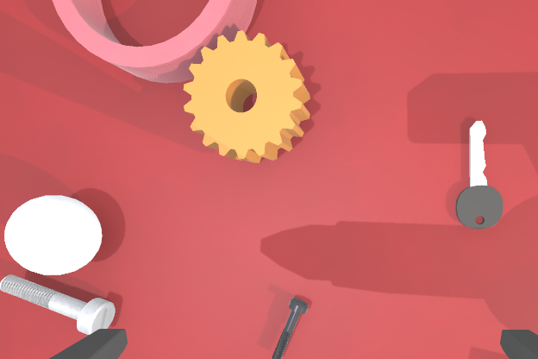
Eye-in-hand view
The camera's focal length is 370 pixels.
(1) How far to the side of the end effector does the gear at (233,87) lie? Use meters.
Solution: My estimate is 0.036 meters left.
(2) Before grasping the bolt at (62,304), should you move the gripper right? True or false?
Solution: false
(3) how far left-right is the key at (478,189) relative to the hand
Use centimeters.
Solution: Best guess: 7.5 centimeters right.
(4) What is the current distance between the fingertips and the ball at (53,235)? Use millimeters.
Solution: Approximately 136 millimeters.
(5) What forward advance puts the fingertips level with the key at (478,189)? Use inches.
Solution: 2.9 inches in the pointing direction.
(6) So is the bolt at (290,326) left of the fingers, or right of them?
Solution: left
